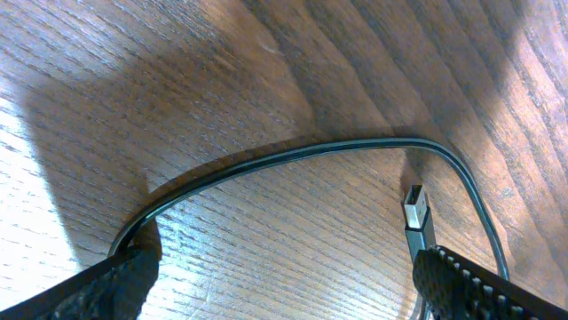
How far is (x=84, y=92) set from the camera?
0.237ft

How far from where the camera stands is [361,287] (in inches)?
5.26

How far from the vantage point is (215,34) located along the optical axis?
0.075 meters

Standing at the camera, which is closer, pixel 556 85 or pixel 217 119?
pixel 217 119

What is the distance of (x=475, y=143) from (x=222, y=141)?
0.328 feet

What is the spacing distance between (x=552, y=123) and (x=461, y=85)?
0.057 m

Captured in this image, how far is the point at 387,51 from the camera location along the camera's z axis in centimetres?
9.0

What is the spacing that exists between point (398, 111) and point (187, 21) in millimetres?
72

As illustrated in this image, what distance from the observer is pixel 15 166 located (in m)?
0.075

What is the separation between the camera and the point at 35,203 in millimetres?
80

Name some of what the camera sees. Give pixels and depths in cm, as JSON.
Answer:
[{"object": "metal-tipped plug", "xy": [415, 206], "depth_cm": 10.7}, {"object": "wooden table", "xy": [265, 53], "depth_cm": 8.0}]

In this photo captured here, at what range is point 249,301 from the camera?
11.8 centimetres

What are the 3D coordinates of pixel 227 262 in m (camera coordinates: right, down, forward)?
(-0.022, 0.038, 0.107)

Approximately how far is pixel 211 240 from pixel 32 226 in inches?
2.02

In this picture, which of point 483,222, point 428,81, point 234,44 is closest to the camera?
point 234,44

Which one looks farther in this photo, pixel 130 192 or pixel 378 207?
pixel 378 207

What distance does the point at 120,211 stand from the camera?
0.287ft

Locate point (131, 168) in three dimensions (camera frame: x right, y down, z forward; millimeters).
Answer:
(-45, 2, 83)
